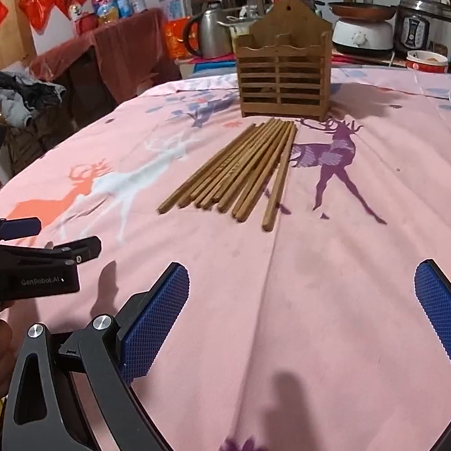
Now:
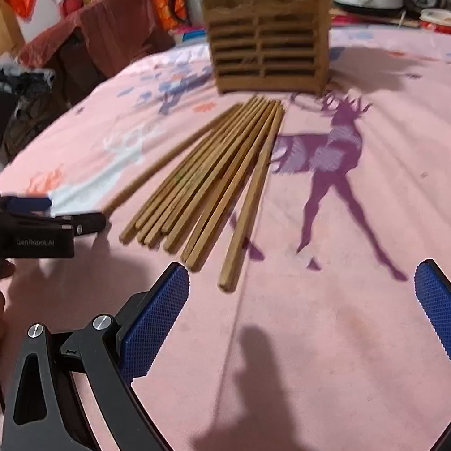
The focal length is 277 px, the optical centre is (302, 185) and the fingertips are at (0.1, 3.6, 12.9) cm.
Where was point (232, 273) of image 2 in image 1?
[270, 219]
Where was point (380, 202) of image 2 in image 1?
[368, 182]
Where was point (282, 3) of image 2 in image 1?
[298, 46]
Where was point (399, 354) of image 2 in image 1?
[385, 263]
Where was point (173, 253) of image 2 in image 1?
[224, 212]
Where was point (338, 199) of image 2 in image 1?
[339, 181]
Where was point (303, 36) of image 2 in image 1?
[313, 73]
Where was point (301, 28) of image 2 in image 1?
[311, 67]
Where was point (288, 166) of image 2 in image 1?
[303, 163]
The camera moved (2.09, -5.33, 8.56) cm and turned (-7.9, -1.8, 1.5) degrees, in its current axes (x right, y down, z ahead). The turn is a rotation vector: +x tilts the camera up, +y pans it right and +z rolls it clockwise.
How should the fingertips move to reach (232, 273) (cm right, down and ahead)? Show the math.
In image 1: (270, 219)
Lens distortion: small
Corrected for the turn = (270, 219) rotated by (7.9, 1.8, -1.5) degrees = (279, 181)
Shift in y = 181 − 273 = -92 px
Pixels from centre = 181 − 185 = -4 px
Depth = (focal length × move down − pixels from centre × move ahead) / shift = (277 × (-5.33) − (-4) × 8.56) / (-92) = (-1476.41 − (-34.24)) / (-92) = -1442.17 / (-92) = 15.7 cm
Right of the camera ≈ -4.3 cm
Down from the camera ≈ 5.3 cm
From the fingertips = (right, down, depth) − fingertips = (-4.3, 5.3, 15.7) − (0.1, 3.6, 12.9) = (-4.4, 1.7, 2.8) cm
If I closed now, would that point be between the fingertips? no
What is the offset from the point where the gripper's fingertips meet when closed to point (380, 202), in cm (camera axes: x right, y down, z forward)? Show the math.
In image 1: (368, 182)
Lens distortion: small
Corrected for the turn = (368, 182) rotated by (7.9, 1.8, -1.5) degrees = (377, 141)
Shift in y = 141 − 202 = -61 px
Pixels from centre = 141 − 185 = -44 px
Depth = (focal length × move down − pixels from centre × move ahead) / shift = (277 × (-5.33) − (-44) × 8.56) / (-61) = (-1476.41 − (-376.64)) / (-61) = -1099.77 / (-61) = 18.0 cm
Right of the camera = (x − centre x) × depth / focal length = (380 − 302) × 18.0 / 277 = 5.1 cm
Down from the camera = (y − centre y) × depth / focal length = (202 − 185) × 18.0 / 277 = 1.1 cm
From the fingertips = (right, down, depth) − fingertips = (5.1, 1.1, 18.0) − (0.1, 3.6, 12.9) = (5.0, -2.5, 5.1) cm
If I closed now, would that point be between the fingertips? no
